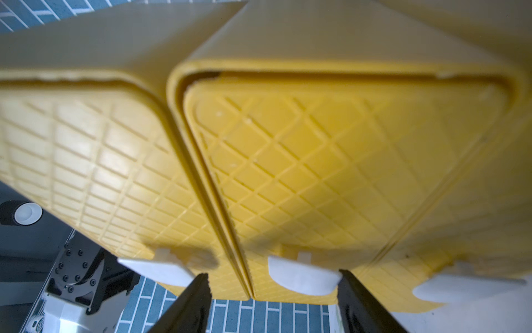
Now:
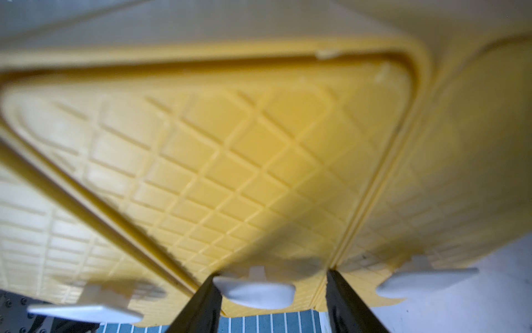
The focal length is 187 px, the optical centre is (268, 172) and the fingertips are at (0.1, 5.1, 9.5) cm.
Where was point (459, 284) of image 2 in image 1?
[503, 293]
